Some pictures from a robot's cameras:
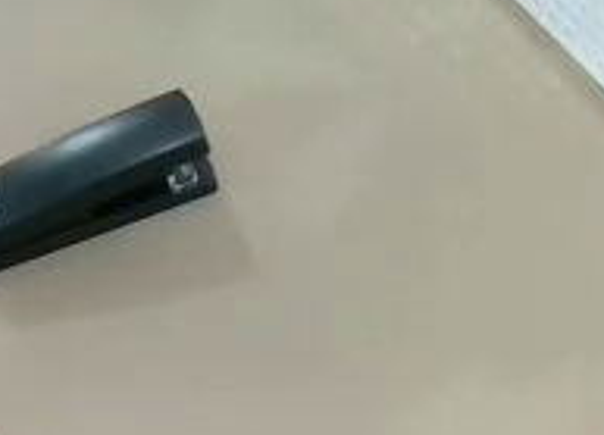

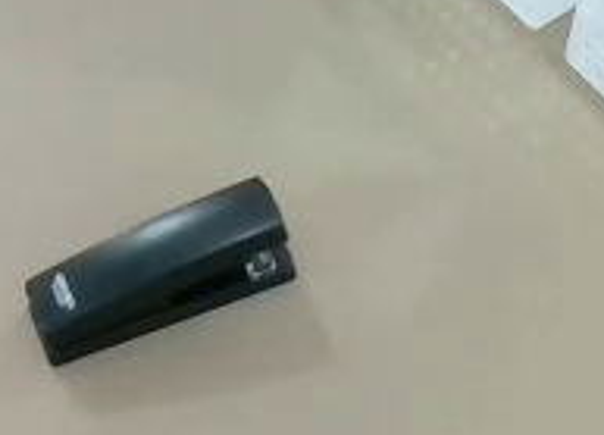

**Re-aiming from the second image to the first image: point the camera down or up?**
down

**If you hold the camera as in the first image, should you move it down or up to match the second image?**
up

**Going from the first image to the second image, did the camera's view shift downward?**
no

